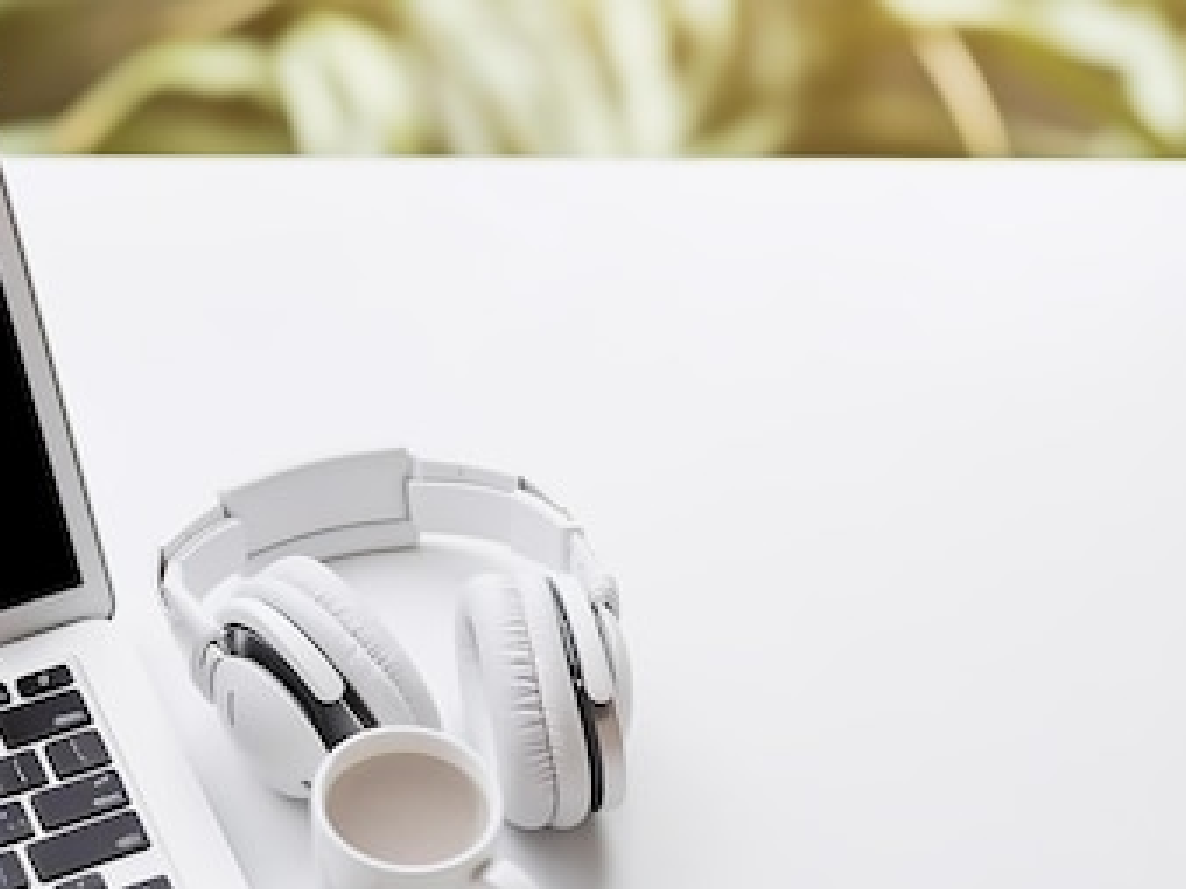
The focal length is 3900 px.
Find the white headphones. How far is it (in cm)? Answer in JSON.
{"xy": [362, 670], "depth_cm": 131.8}
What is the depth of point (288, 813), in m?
1.355
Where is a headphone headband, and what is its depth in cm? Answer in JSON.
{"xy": [365, 526], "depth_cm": 143.4}
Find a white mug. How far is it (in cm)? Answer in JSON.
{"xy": [418, 859], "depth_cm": 130.3}
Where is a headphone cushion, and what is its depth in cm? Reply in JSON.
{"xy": [523, 698], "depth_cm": 130.9}
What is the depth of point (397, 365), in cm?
152.2
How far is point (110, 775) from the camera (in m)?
1.333
